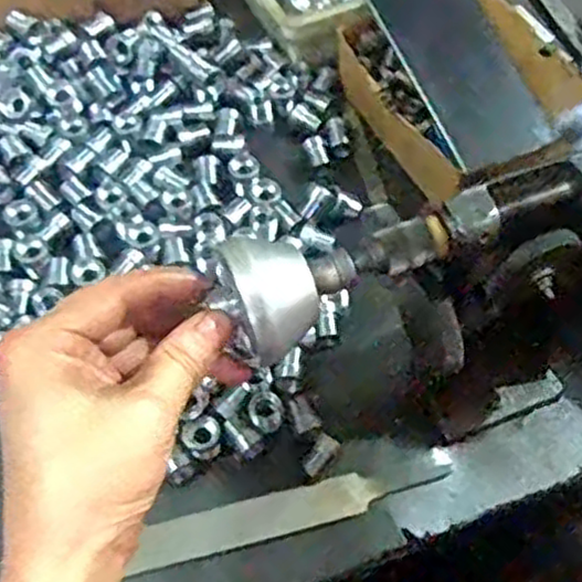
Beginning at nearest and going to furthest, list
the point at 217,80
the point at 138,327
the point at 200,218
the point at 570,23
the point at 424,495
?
the point at 138,327, the point at 424,495, the point at 200,218, the point at 217,80, the point at 570,23

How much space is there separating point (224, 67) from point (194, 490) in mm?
327

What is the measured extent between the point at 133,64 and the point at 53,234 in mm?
154

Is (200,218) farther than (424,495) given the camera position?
Yes

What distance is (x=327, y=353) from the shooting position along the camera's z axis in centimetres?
48.0

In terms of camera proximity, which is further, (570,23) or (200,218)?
(570,23)

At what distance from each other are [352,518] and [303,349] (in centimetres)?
10.5

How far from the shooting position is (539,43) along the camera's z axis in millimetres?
607

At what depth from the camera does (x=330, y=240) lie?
52.4 cm

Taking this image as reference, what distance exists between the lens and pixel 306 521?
438mm

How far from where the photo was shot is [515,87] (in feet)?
1.868

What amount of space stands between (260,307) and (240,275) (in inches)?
0.59

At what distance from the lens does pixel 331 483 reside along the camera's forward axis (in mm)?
441

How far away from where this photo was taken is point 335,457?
0.449 m

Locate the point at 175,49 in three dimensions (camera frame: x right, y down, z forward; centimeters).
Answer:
(-8.4, -17.9, 60.4)

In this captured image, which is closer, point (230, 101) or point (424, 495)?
point (424, 495)

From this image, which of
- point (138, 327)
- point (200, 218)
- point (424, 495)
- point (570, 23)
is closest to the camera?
point (138, 327)

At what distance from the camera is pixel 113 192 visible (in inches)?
21.57

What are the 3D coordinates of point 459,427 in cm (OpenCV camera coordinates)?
(10.3, 8.3, 46.6)

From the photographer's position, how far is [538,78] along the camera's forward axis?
0.570 meters

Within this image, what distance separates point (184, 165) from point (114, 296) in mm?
270

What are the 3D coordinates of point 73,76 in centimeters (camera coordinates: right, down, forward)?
(-15.5, -15.4, 59.4)

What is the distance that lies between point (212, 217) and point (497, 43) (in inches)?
9.78
